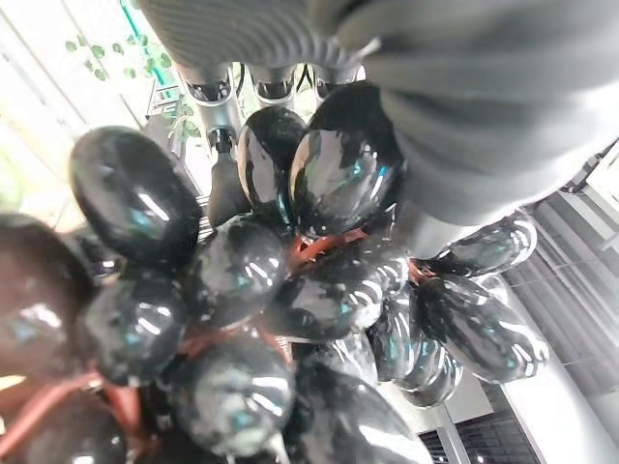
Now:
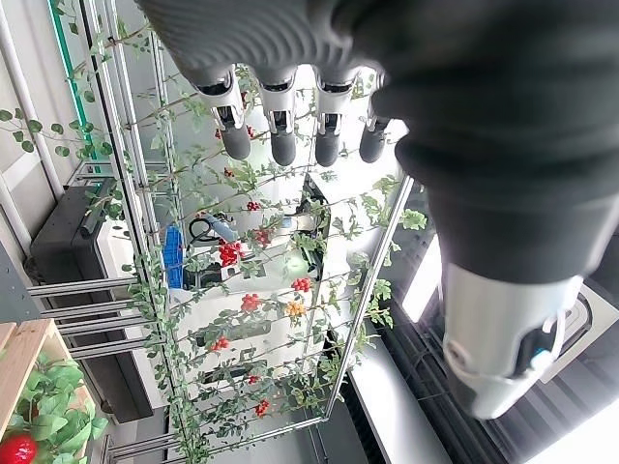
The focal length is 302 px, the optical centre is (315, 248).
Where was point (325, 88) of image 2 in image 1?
moved
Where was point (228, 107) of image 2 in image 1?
moved
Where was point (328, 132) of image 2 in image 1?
moved
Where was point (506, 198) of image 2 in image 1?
on the gripper
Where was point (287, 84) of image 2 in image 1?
moved
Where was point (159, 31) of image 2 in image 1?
on the gripper
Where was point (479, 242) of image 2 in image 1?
on the gripper
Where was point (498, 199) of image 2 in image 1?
on the gripper
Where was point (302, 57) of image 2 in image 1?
on the gripper
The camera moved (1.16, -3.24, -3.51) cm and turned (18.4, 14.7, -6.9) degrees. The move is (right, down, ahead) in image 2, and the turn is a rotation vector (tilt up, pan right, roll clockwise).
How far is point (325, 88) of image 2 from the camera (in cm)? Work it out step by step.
In image 1: it moved, so can't triangulate
Depth ≈ 12.9 cm
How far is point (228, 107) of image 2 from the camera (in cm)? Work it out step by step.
In image 1: it moved, so can't triangulate
Depth ≈ 13.1 cm
